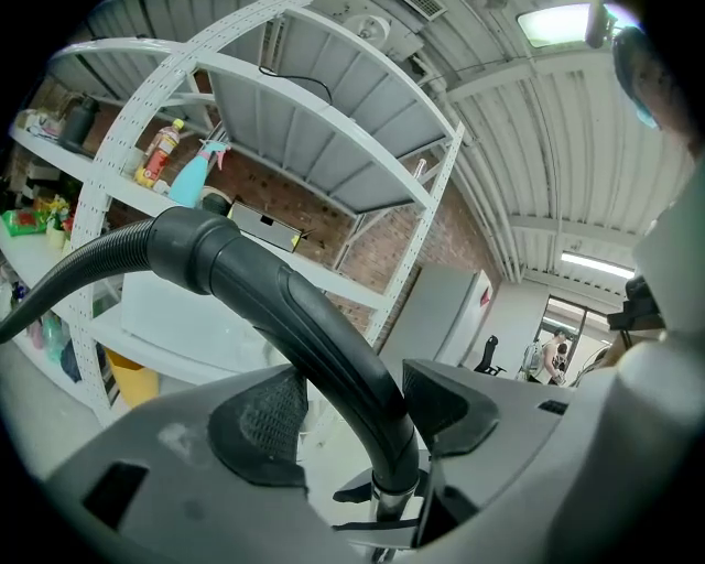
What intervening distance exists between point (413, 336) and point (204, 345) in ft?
4.496

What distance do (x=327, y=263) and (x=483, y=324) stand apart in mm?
3828

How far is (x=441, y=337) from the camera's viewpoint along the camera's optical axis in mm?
1147

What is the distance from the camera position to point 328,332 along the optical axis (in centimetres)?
9.1

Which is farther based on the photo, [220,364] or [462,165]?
[462,165]

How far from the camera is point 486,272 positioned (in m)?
2.501

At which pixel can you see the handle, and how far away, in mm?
(296, 321), 86 mm

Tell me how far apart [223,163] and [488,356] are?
4451 millimetres

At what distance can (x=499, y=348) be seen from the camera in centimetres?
277.0

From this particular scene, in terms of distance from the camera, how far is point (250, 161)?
74.4cm

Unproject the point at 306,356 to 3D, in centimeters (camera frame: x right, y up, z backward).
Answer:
(-2.7, -4.2, -8.9)

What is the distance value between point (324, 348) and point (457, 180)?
218.5 centimetres

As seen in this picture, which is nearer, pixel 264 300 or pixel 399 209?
pixel 264 300

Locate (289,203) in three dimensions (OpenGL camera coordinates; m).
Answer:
(-0.400, 0.482, -0.923)

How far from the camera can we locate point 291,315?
0.086 meters

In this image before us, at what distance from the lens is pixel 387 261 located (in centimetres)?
138.3

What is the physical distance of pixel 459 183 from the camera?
1544mm
